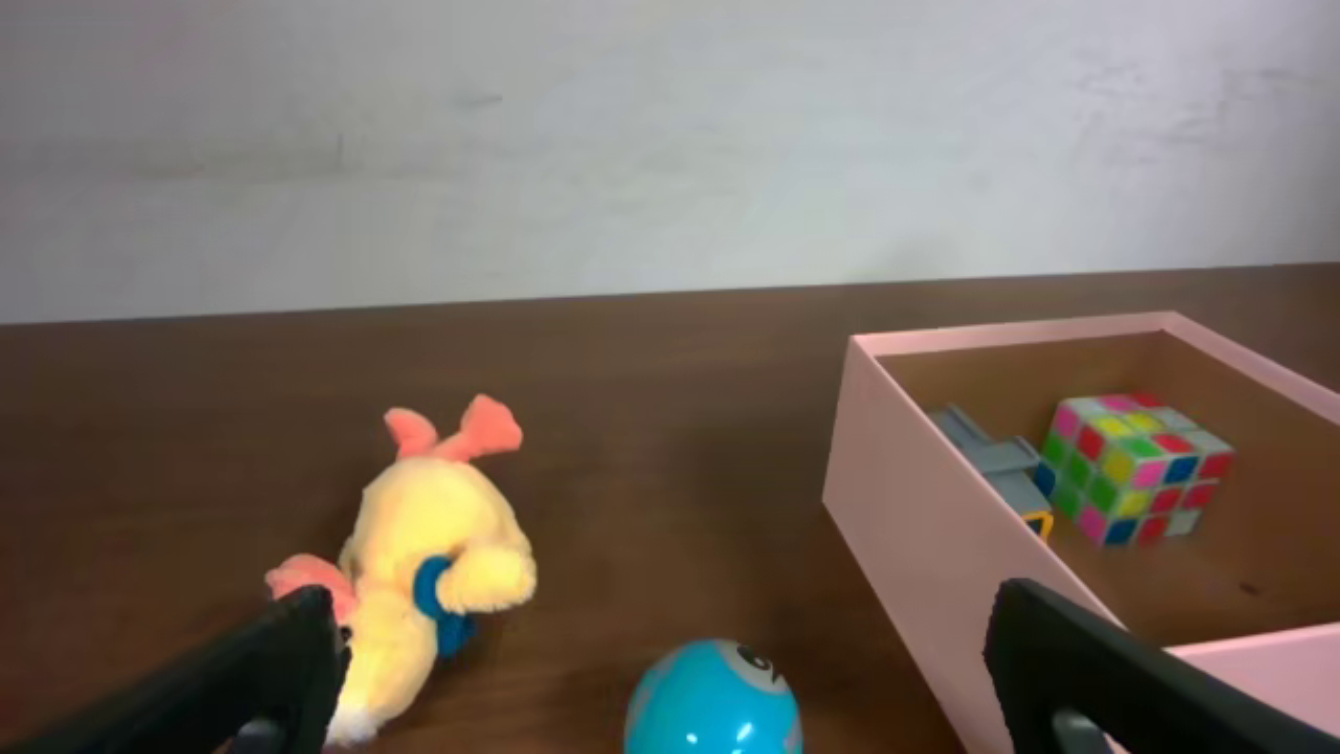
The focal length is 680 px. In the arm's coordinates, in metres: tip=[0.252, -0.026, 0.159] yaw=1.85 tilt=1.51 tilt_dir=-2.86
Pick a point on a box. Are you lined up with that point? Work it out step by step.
Box: at (1225, 595)
Where the gripper would land, going straight down: below the image
Offset right in the image ≈ 0.271 m
Offset up in the image ≈ 0.166 m
Image right, in the arm's axes = (cos(yaw), sin(yaw)) = (cos(1.85), sin(1.85)) = (-0.276, 0.961)
Image up, in the arm's axes = (-sin(yaw), cos(yaw)) = (-0.961, -0.276)
Move = offset right · image right + offset up · image up = 0.271 · (-0.276, 0.961) + 0.166 · (-0.961, -0.276) = (-0.234, 0.215) m
Target = tip + move = (0.252, -0.026) + (-0.234, 0.215) = (0.018, 0.189) m
Length of the move = √((-0.234)² + 0.215²) = 0.318 m
Lined up (within 0.02 m)? 0.318 ≥ 0.02, so no
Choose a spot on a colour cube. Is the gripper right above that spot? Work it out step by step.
Colour cube: at (1133, 468)
Where the gripper would land, going straight down: below the image
Offset right in the image ≈ 0.226 m
Offset up in the image ≈ 0.198 m
Image right, in the arm's axes = (cos(yaw), sin(yaw)) = (cos(1.85), sin(1.85)) = (-0.276, 0.961)
Image up, in the arm's axes = (-sin(yaw), cos(yaw)) = (-0.961, -0.276)
Move = offset right · image right + offset up · image up = 0.226 · (-0.276, 0.961) + 0.198 · (-0.961, -0.276) = (-0.253, 0.163) m
Target = tip + move = (0.252, -0.026) + (-0.253, 0.163) = (-0.001, 0.137) m
Length of the move = √((-0.253)² + 0.163²) = 0.301 m
Lined up (within 0.02 m)? 0.301 ≥ 0.02, so no
